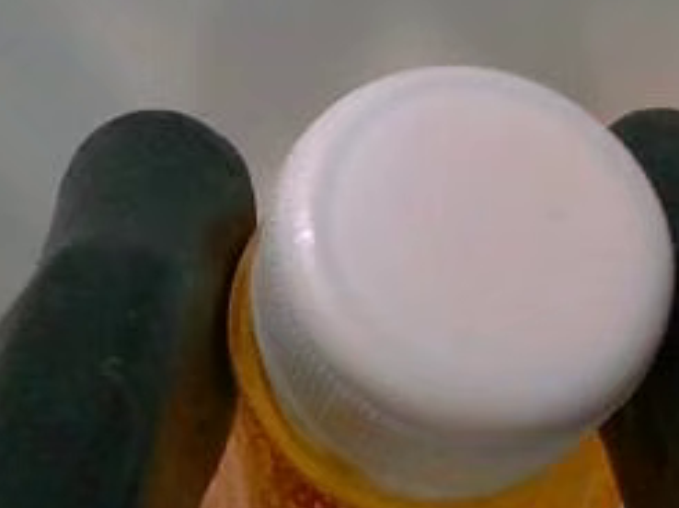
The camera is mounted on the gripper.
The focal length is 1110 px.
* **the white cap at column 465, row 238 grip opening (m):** 0.027
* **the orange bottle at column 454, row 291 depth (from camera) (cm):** 7.0
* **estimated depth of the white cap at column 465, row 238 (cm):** 7.1
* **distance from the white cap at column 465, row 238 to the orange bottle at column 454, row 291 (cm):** 0.4
